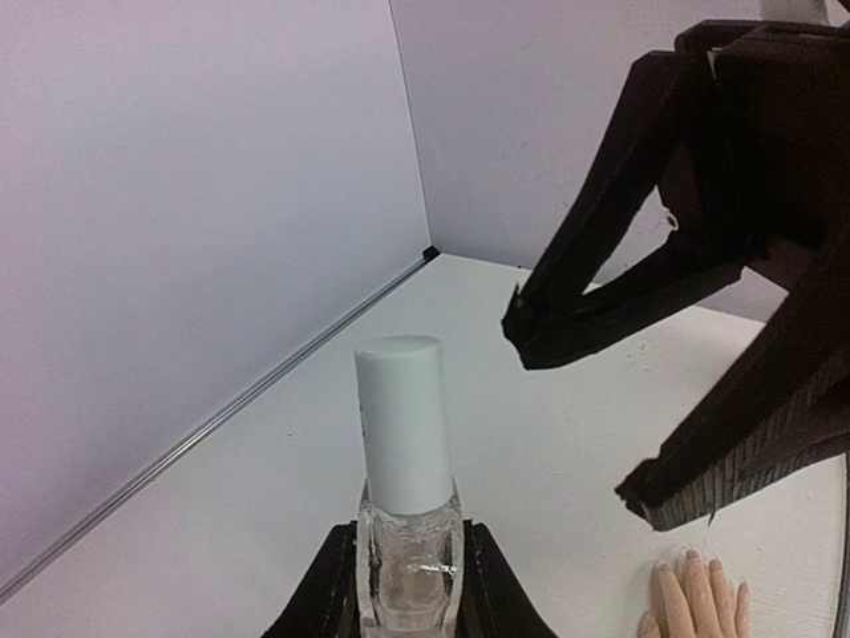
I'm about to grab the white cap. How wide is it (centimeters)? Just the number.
1.5
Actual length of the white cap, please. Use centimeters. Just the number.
3.2
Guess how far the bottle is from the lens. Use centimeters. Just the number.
7.6
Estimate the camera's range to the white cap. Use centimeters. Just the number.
7.5
